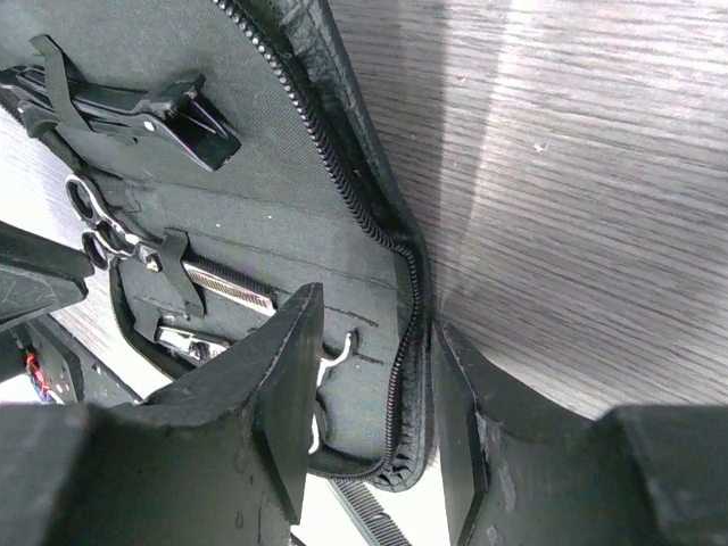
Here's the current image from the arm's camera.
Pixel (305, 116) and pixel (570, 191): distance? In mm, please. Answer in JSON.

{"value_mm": 62}

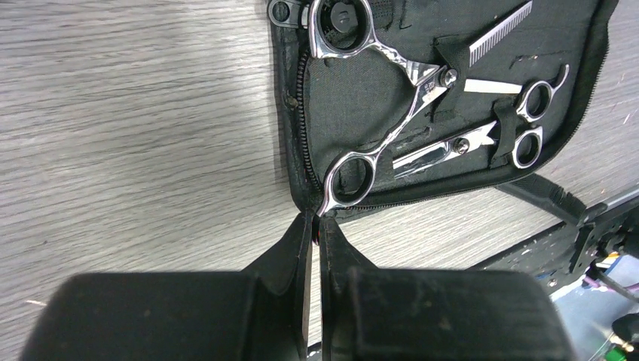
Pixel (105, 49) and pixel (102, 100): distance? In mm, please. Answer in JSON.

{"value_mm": 17}

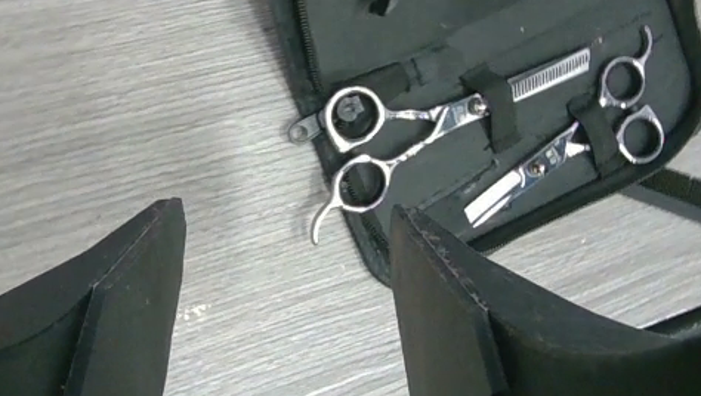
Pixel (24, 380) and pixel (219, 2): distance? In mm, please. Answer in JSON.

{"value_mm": 228}

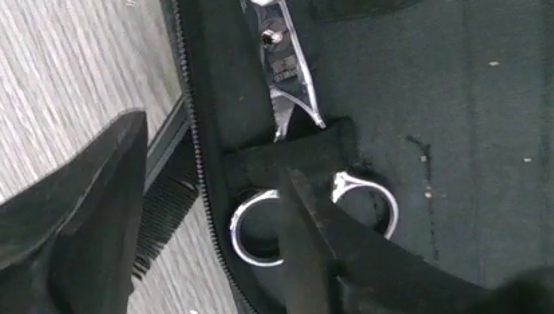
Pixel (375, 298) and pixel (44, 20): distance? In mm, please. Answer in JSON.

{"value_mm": 139}

